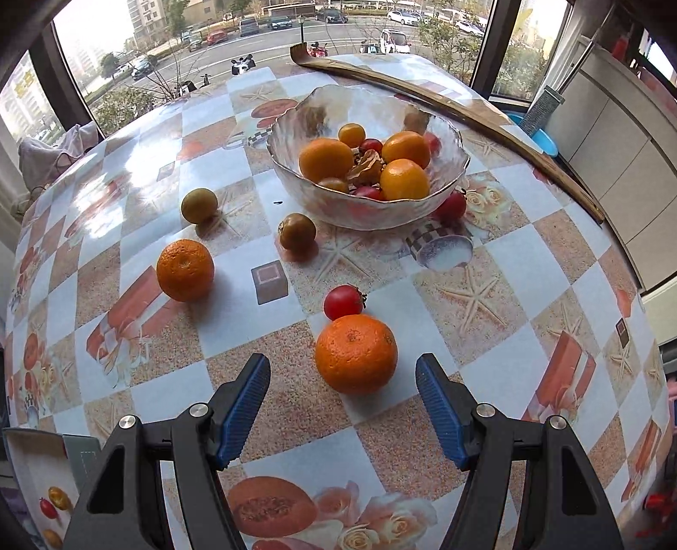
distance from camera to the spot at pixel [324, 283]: 6.1 inches
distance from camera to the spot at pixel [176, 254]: 5.1 inches
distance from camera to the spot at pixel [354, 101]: 7.1 inches
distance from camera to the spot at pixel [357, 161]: 6.7 inches
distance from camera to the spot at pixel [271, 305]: 5.9 inches
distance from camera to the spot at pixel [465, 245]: 6.6 inches
